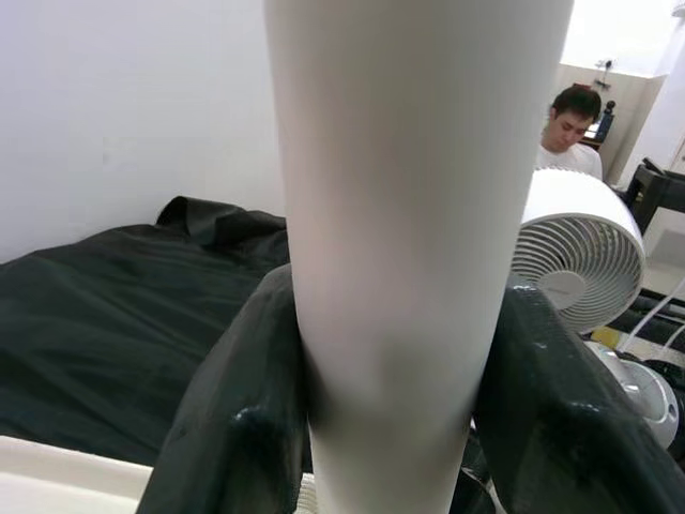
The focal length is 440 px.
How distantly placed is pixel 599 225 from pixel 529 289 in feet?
1.32

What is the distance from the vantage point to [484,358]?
6.7 centimetres

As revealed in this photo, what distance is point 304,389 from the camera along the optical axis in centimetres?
7.2

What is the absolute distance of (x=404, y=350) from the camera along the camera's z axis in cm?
5.9

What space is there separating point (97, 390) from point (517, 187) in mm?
408

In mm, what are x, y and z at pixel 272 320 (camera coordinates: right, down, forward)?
(-12, 10, 67)

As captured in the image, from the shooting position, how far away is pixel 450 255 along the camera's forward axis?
5.4 centimetres

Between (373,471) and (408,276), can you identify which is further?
(373,471)

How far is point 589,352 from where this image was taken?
0.203ft

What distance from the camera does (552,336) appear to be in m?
0.06

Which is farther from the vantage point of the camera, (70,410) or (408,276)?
(70,410)

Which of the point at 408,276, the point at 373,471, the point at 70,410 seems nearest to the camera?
the point at 408,276

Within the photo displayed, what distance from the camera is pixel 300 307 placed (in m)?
0.07

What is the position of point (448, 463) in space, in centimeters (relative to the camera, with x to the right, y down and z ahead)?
(1.8, 3.7, 7.8)

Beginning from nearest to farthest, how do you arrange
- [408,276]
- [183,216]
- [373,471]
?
1. [408,276]
2. [373,471]
3. [183,216]

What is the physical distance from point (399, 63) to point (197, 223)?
657mm

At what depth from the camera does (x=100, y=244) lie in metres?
0.56

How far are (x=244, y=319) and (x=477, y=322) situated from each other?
3.5cm

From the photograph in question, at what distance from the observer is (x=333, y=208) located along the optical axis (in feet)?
0.18

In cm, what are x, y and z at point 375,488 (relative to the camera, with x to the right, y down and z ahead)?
(0.5, 4.1, 7.7)

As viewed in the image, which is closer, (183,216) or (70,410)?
(70,410)

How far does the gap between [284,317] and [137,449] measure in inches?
12.53
